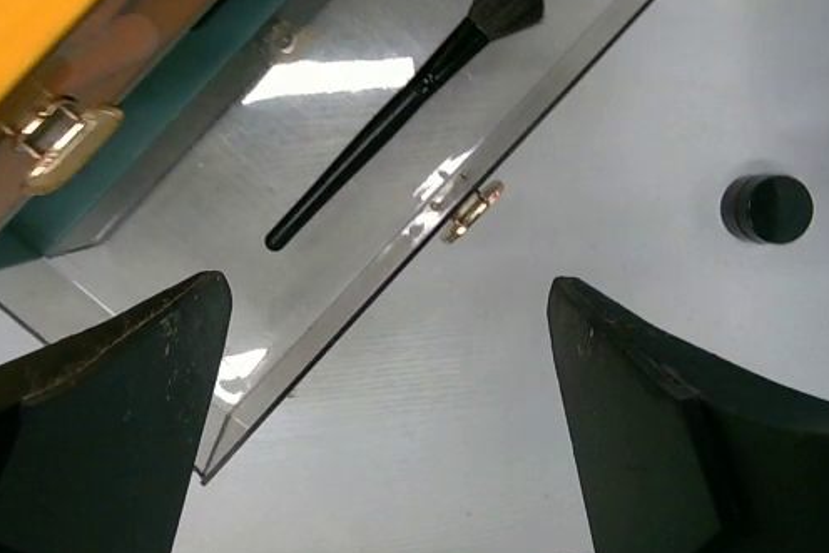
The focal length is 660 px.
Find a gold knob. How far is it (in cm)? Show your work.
Position in the image: (61, 134)
Opposite edges: (31, 156), (123, 112)
Size in the image = √((123 − 31)² + (156 − 112)²) = 102 px
Real size ≈ 3.2 cm
Depth = focal length × real size / size in the image = 660 × 3.2 / 102 = 20.7 cm
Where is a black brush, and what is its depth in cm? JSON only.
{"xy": [507, 7], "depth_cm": 32.4}
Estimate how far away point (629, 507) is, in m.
0.095
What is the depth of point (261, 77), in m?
0.411
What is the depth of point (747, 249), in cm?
44.1
